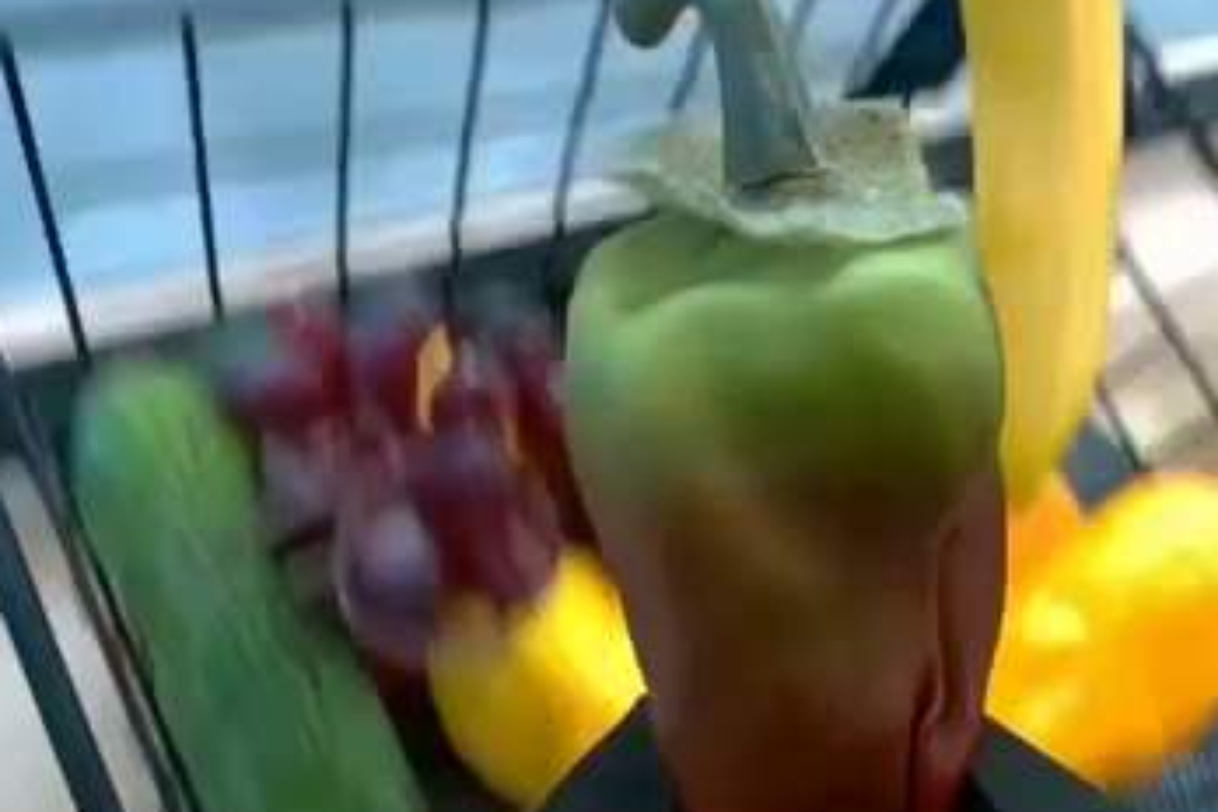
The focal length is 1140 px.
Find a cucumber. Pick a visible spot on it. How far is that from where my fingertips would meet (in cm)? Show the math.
Where the fingertips would meet: at (826, 750), depth ≈ 11.0 cm
Cucumber: at (288, 750), depth ≈ 21.3 cm
Ahead = object depth - fingertip depth = 21.3 - 11.0 = 10.3 cm
Right of the fingertips ≈ -9.2 cm
Down from the fingertips ≈ 1.8 cm
Straight-line distance = sqrt(ahead^2 + right^2 + down^2) = sqrt(10.3^2 + (-9.2)^2 + 1.8^2) = 13.9 cm
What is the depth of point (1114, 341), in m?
0.430
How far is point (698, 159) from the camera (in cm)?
7.6
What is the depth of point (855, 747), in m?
0.076
